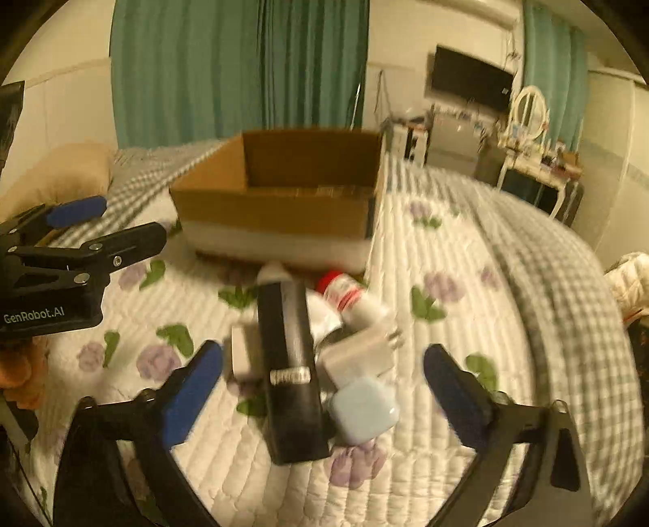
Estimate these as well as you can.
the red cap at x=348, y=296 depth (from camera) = 22 cm
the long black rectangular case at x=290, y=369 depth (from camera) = 16 cm
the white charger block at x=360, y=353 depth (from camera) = 18 cm
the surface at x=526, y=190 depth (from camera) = 167 cm
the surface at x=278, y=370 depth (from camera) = 16 cm
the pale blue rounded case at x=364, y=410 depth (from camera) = 16 cm
